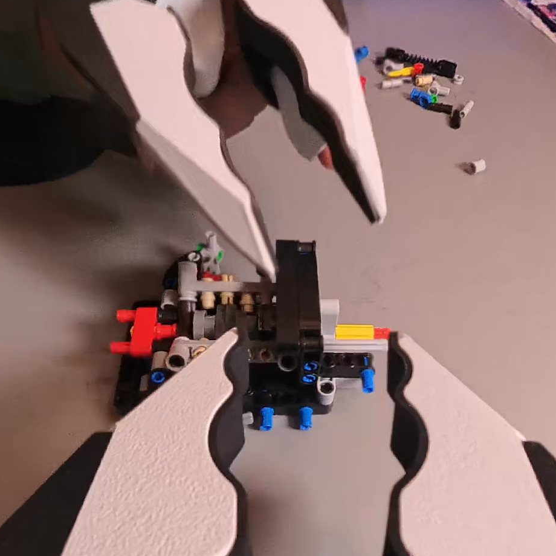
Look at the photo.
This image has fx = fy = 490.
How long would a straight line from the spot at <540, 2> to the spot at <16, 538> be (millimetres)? 585 mm
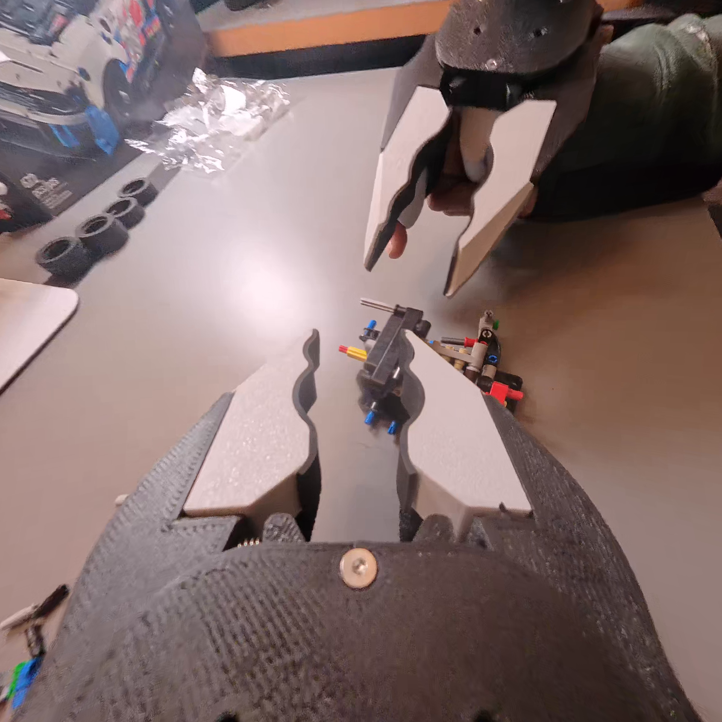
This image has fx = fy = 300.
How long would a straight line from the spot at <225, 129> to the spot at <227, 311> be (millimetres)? 339 mm
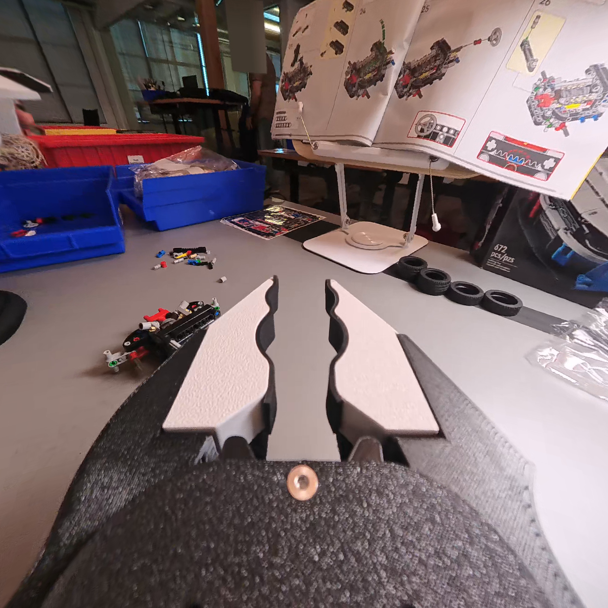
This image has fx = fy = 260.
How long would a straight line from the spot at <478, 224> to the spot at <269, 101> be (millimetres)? 2814 mm
